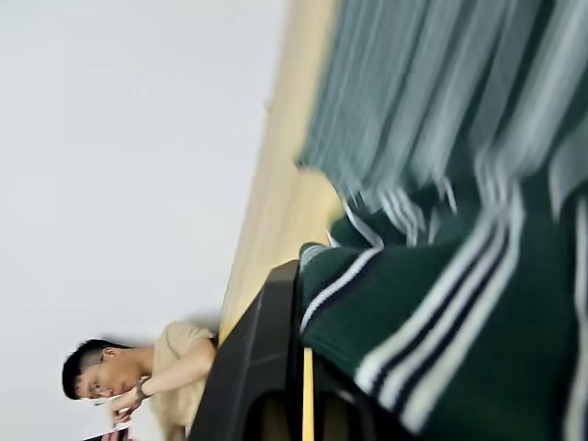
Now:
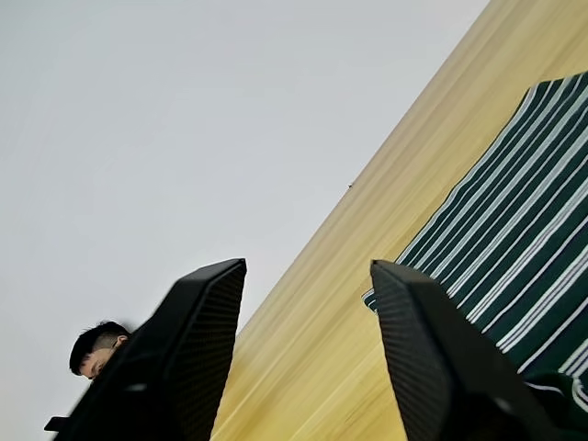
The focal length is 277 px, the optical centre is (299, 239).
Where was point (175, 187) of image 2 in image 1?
[94, 180]
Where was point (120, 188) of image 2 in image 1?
[36, 202]
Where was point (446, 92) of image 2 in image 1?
out of view
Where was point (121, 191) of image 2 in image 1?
[38, 205]
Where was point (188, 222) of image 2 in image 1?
[126, 213]
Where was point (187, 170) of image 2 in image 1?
[99, 156]
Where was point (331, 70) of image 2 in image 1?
out of view
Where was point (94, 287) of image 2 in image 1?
[60, 313]
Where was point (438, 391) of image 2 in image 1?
on the gripper
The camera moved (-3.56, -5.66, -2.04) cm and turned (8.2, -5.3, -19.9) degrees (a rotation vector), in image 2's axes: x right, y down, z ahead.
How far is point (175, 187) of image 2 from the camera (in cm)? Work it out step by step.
Match in image 1: (94, 180)
Lens distortion: small
Without the rotation = (94, 180) rotated by (-8.2, 5.3, 19.9) degrees = (159, 166)
Parallax in y = 166 - 187 = -21 px
Pixels from centre = 166 - 239 = -73 px
Depth = (focal length · move down - pixels from centre · move ahead) / parallax = (277 · (-5.66) - (-73) · (-2.04)) / (-21) = (-1567.82 - 148.92) / (-21) = -1716.74 / (-21) = 81.7 cm
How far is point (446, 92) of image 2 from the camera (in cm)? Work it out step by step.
Match in image 1: out of view, so can't triangulate
Depth by eye ≈ 54.5 cm
